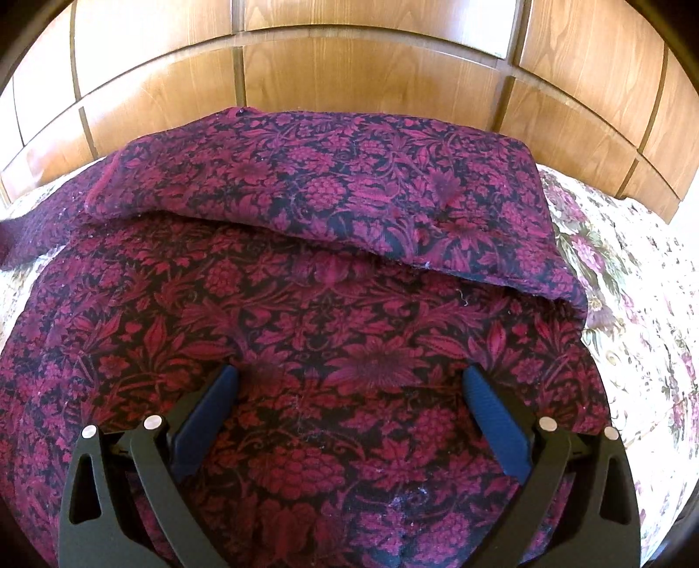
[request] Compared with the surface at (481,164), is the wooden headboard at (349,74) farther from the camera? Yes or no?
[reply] Yes.
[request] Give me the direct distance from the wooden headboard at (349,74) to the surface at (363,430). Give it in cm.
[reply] 40.4 cm.
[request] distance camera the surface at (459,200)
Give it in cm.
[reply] 14.9 cm.
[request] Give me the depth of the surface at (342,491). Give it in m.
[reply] 0.067 m.
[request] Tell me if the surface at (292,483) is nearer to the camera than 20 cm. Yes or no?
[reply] Yes.
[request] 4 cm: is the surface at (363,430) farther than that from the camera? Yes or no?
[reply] Yes.
